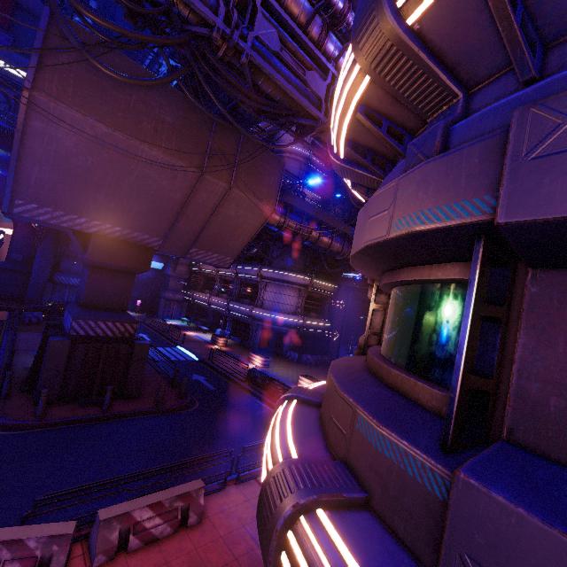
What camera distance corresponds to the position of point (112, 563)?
605cm

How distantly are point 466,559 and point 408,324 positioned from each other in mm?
2204

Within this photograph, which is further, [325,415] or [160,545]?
[160,545]

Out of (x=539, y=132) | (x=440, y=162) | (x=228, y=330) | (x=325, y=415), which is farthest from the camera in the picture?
(x=228, y=330)

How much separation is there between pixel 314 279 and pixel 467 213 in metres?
29.3

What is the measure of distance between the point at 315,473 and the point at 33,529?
22.2ft

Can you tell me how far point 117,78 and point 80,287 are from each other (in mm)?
10114

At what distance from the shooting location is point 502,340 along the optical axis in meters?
2.15

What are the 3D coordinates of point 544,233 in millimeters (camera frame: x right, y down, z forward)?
(1518, -291, 1649)

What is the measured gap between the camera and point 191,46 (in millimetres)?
8930

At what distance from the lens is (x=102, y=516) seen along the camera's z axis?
610 centimetres

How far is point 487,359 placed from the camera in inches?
86.0

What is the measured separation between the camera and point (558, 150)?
1565 mm

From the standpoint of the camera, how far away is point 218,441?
1195 centimetres

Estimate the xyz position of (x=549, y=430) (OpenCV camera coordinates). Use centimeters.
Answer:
(166, 92, 177)

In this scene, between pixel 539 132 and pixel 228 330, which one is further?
pixel 228 330

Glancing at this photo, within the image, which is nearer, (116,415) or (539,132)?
(539,132)

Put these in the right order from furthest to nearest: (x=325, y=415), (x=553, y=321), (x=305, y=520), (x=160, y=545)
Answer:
(x=160, y=545), (x=325, y=415), (x=305, y=520), (x=553, y=321)

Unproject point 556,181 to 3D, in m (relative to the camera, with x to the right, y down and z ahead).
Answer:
(1.49, -0.56, 1.55)

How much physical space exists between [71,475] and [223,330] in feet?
85.7

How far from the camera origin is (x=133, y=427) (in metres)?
11.7

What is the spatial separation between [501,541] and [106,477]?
10830 mm

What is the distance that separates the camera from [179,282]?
1656 inches
